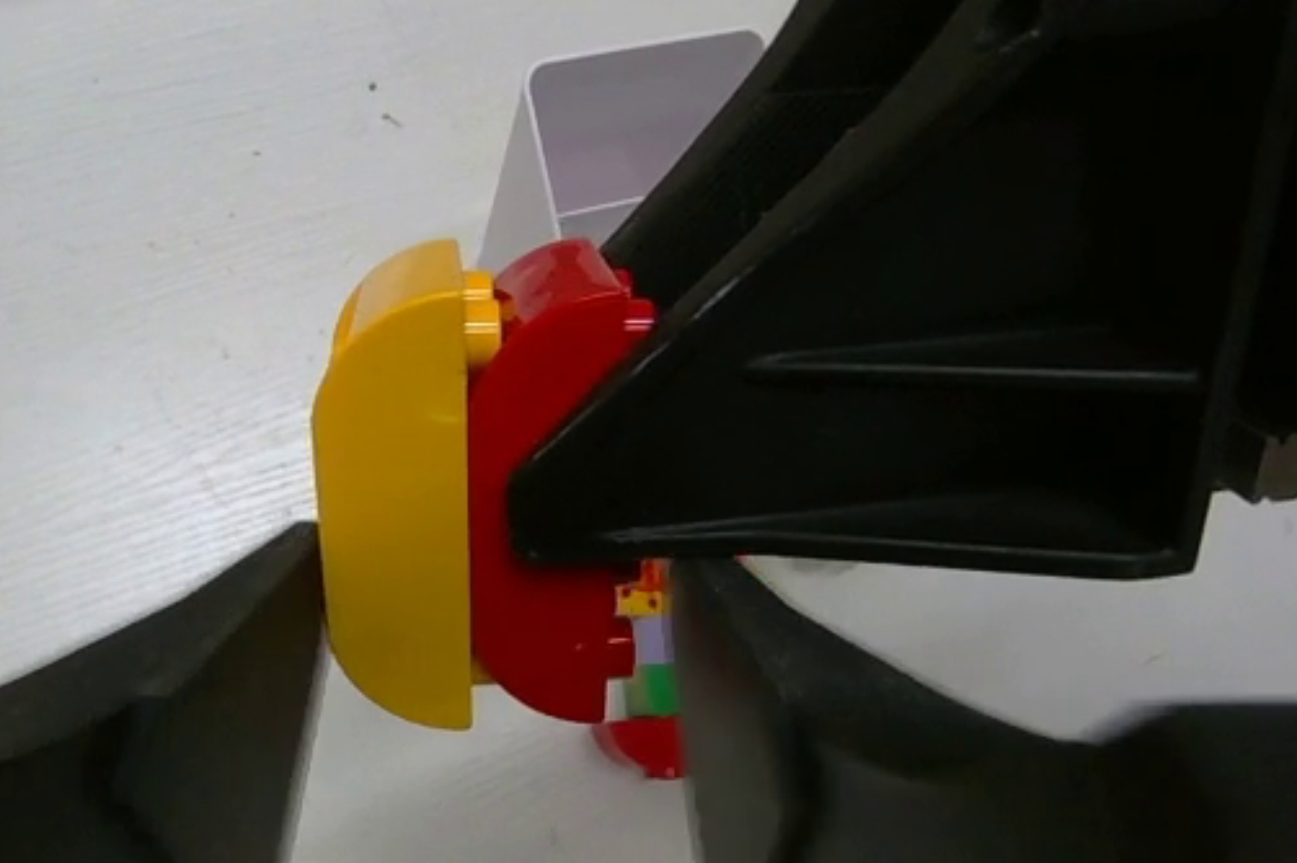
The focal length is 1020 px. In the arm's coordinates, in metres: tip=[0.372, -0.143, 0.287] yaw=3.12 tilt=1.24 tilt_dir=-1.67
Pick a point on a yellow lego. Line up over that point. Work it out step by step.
Yellow lego: at (394, 481)
Spot straight below the gripper: (494, 550)
Offset right in the image ≈ -0.016 m
Offset up in the image ≈ 0.003 m
Image right, in the arm's axes = (cos(yaw), sin(yaw)) = (cos(3.12), sin(3.12)) = (-1.000, 0.022)
Image up, in the arm's axes = (-sin(yaw), cos(yaw)) = (-0.022, -1.000)
Move = offset right × image right + offset up × image up = -0.016 × (-1.000, 0.022) + 0.003 × (-0.022, -1.000) = (0.016, -0.003) m
Goal = tip + move = (0.372, -0.143) + (0.016, -0.003) = (0.388, -0.146) m
Distance to move = √(0.016² + (-0.003)²) = 0.016 m
Lined up to begin with (within 0.02 m)? 0.016 < 0.02, so yes
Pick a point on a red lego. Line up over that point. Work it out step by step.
Red lego: at (507, 414)
Spot straight below the gripper: (494, 550)
Offset right in the image ≈ -0.003 m
Offset up in the image ≈ 0.011 m
Image right, in the arm's axes = (cos(yaw), sin(yaw)) = (cos(3.12), sin(3.12)) = (-1.000, 0.022)
Image up, in the arm's axes = (-sin(yaw), cos(yaw)) = (-0.022, -1.000)
Move = offset right × image right + offset up × image up = -0.003 × (-1.000, 0.022) + 0.011 × (-0.022, -1.000) = (0.003, -0.011) m
Goal = tip + move = (0.372, -0.143) + (0.003, -0.011) = (0.375, -0.154) m
Distance to move = √(0.003² + (-0.011)²) = 0.011 m
Lined up to begin with (within 0.02 m)? 0.011 < 0.02, so yes
